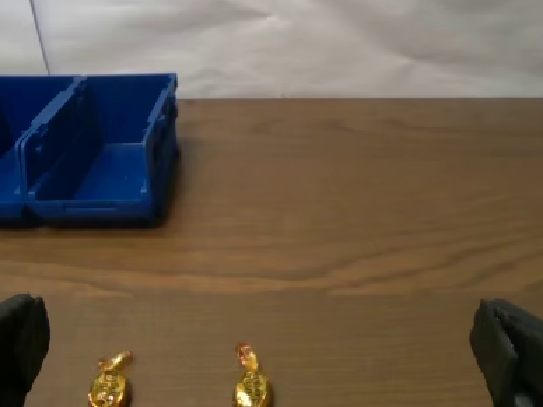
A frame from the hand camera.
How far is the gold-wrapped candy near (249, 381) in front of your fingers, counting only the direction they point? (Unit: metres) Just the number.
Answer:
0.089
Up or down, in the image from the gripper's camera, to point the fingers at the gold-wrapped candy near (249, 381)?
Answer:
down
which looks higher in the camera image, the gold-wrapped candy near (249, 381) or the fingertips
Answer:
the fingertips
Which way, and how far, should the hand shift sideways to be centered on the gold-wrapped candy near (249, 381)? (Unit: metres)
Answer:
left 0.010
